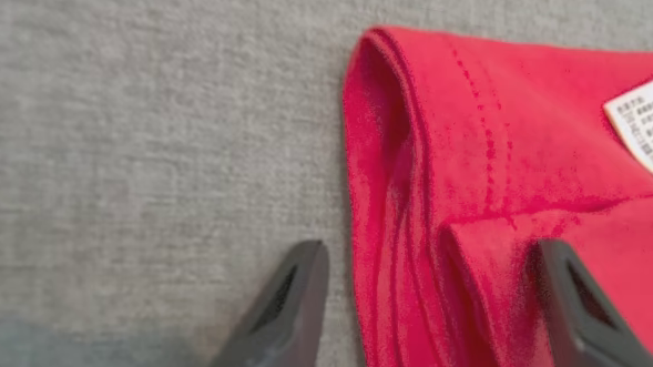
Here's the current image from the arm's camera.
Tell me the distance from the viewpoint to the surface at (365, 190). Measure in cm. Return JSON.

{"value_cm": 10.6}

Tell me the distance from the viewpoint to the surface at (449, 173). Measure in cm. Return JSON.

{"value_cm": 9.9}

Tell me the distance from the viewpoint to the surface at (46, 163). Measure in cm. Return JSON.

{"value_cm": 9.4}

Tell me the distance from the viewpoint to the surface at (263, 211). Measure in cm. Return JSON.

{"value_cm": 10.4}

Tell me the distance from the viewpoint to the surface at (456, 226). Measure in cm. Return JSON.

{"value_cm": 9.7}

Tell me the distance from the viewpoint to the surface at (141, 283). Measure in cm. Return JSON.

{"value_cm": 9.6}

